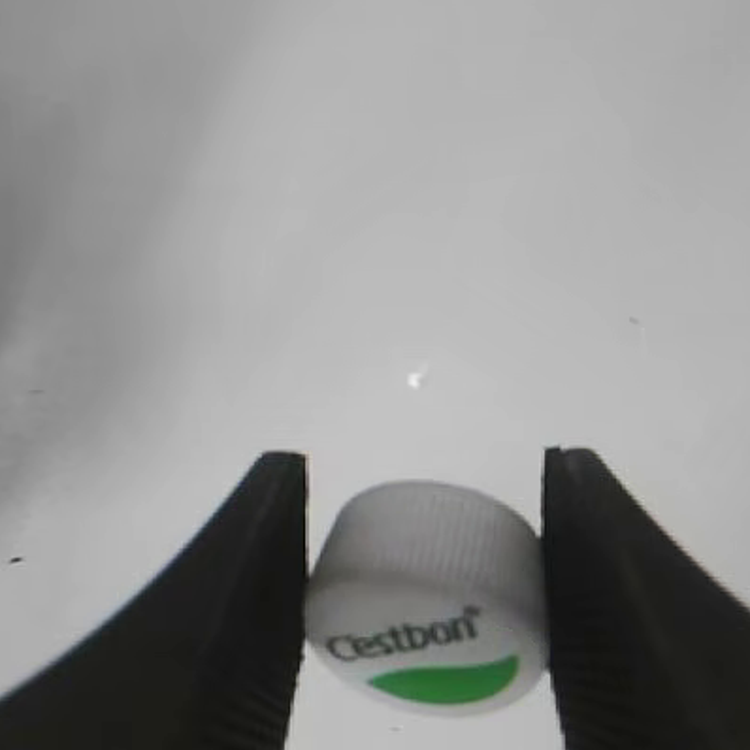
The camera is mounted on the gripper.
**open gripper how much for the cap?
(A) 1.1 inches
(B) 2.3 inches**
A

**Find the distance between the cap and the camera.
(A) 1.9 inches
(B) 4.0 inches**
B

